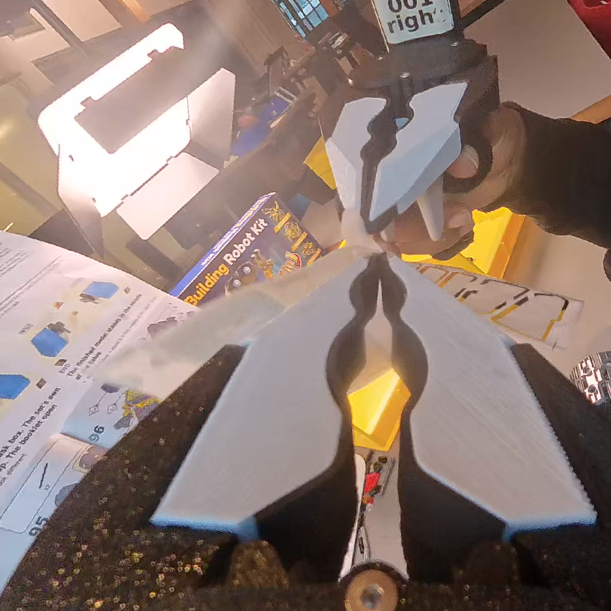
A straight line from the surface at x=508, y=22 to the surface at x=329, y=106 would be 1377 millimeters long.
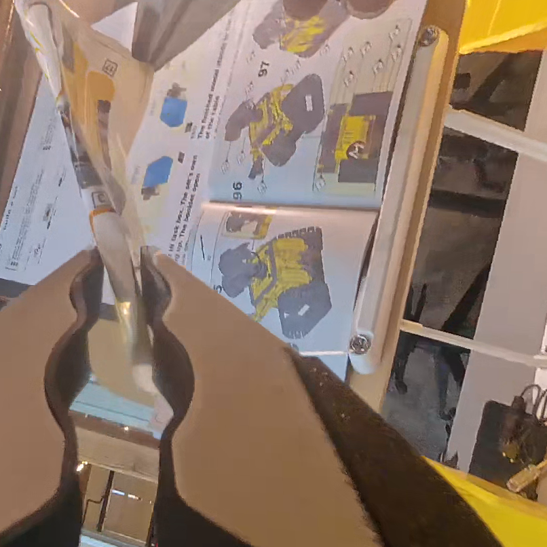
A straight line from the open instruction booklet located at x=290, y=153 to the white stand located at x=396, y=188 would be 76 millimeters long.
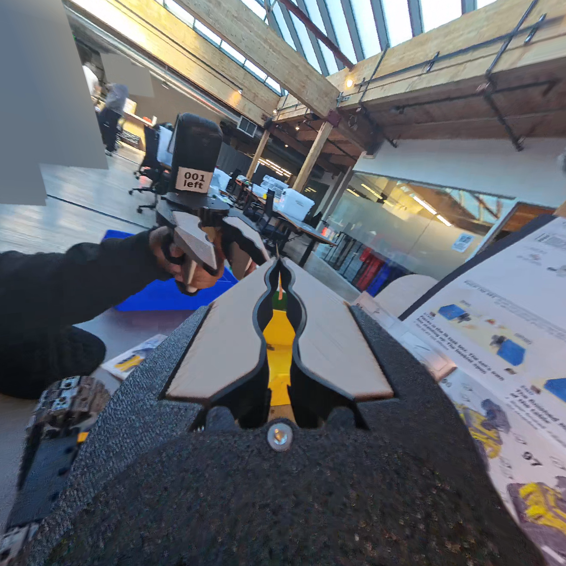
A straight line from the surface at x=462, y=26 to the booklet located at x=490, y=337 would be 4827 millimeters long.
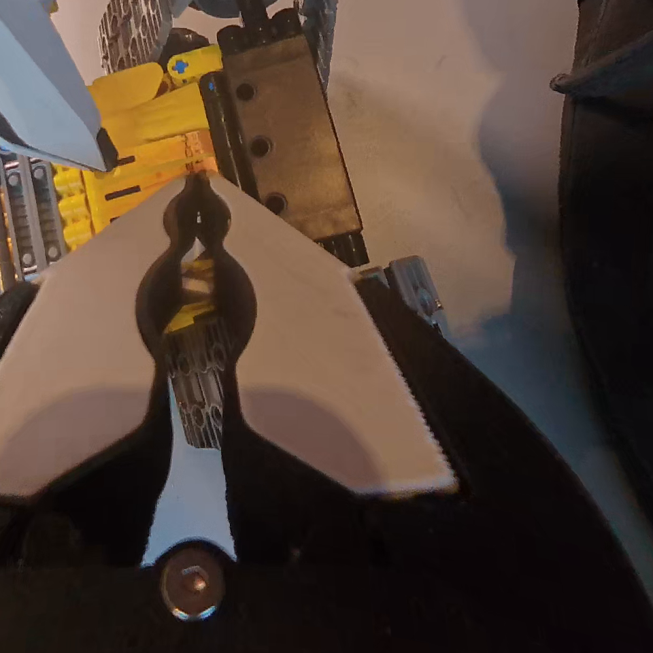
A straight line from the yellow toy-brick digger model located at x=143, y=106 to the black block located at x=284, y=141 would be 44 millimeters long.
